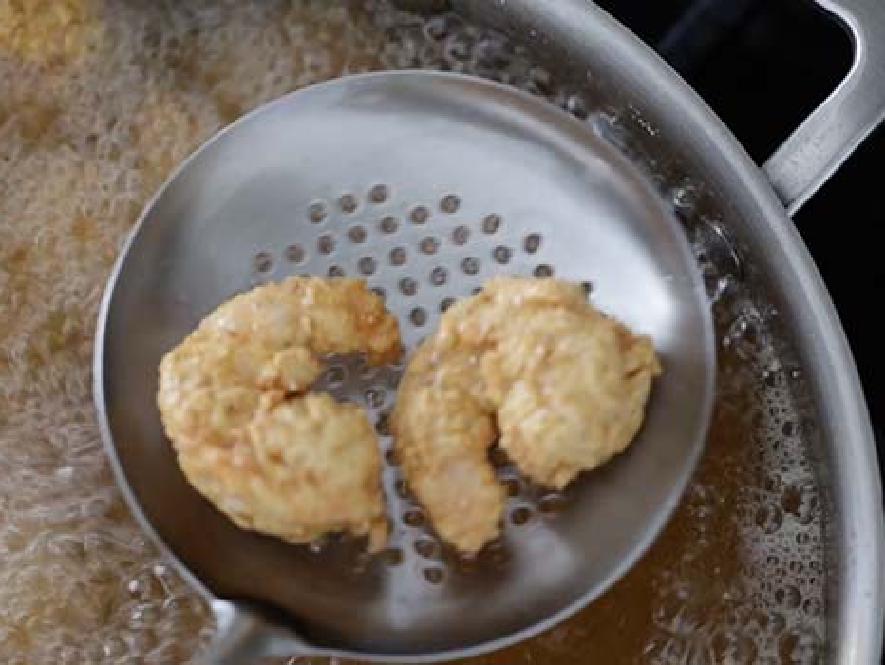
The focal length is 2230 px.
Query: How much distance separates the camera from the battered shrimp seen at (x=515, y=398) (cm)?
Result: The scene depth at the battered shrimp seen at (x=515, y=398) is 41.6cm.
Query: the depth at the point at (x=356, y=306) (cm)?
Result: The scene depth at the point at (x=356, y=306) is 42.3cm.
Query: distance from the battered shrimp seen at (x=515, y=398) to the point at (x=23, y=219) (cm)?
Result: Taking depth into account, the battered shrimp seen at (x=515, y=398) and the point at (x=23, y=219) are 11.9cm apart.
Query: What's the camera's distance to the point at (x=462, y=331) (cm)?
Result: From where the picture was taken, the point at (x=462, y=331) is about 42.2cm away.
